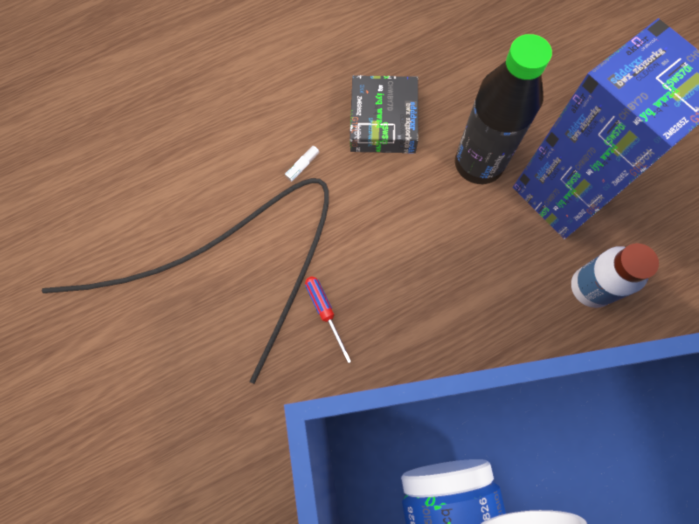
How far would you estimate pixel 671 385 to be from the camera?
0.461 m

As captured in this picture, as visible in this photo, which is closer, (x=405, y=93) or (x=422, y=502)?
(x=422, y=502)

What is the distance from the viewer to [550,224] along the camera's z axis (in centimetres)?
51.0

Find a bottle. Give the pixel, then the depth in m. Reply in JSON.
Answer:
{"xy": [614, 274], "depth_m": 0.423}

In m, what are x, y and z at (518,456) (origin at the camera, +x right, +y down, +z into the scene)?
(0.150, 0.173, 0.447)

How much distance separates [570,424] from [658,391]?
0.088 m

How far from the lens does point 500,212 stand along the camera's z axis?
518mm

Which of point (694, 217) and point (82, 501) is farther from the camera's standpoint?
point (694, 217)

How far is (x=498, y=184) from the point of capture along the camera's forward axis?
20.73 inches

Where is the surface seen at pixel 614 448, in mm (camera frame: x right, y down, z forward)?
(236, 166, 447)

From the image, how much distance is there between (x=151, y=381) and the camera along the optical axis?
0.478 m

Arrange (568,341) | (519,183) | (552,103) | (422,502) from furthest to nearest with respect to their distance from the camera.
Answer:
(552,103) > (519,183) > (568,341) > (422,502)

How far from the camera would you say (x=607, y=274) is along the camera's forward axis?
428 millimetres

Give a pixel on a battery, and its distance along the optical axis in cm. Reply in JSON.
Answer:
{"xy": [302, 163], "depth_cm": 52.9}

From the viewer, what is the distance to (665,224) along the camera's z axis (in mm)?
509

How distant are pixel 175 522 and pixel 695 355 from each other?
19.54 inches

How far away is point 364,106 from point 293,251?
0.557ft

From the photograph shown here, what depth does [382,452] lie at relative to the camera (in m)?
0.451

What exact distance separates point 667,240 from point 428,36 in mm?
339

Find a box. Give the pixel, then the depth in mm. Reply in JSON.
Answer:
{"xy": [614, 127], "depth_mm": 360}
